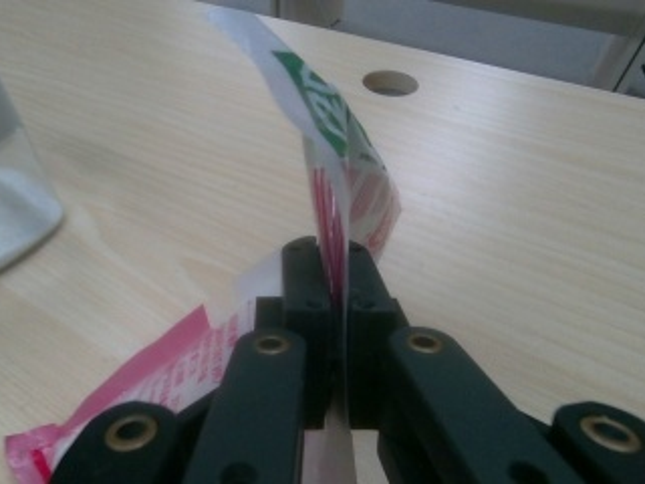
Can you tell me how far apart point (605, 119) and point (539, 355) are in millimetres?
248

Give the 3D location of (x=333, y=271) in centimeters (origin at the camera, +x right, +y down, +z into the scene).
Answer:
(0.2, 0.6, 8.9)

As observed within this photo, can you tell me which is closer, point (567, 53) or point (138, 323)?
point (138, 323)

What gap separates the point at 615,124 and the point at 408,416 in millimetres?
395

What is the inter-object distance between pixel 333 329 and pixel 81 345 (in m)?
0.174

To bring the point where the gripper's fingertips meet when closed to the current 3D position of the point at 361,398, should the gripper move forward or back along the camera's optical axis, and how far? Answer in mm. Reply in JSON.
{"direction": "back", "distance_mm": 35}

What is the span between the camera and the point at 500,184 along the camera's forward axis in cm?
30.8

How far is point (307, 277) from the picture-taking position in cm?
9.0

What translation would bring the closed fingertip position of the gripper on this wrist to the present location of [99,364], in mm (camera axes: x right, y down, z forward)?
(-103, 49, 84)

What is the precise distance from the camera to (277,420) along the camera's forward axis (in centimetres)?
5.3

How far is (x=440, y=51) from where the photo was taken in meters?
1.979

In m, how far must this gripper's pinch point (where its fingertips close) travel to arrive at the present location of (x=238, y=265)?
0.138

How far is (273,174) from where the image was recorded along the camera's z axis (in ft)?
0.986

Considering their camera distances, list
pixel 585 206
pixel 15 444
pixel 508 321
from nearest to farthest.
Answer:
pixel 15 444
pixel 508 321
pixel 585 206

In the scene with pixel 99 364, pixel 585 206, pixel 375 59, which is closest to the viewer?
pixel 99 364

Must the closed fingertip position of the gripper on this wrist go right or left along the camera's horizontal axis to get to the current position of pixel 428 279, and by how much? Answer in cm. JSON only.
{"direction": "right", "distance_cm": 6.0}

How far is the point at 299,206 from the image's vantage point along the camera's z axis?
0.917 ft

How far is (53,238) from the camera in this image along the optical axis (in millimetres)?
246

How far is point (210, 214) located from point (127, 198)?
58 mm

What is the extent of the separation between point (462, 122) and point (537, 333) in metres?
0.196

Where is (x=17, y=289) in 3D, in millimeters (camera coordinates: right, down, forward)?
(-165, 26, 220)

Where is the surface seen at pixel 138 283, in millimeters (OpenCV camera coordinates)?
(-101, 23, 230)

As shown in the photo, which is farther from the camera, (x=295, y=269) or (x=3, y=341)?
(x=3, y=341)

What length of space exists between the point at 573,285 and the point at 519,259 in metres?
0.029

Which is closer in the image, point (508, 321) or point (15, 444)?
point (15, 444)

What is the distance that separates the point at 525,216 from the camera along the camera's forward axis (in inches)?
11.27

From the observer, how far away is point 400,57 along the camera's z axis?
1.450ft
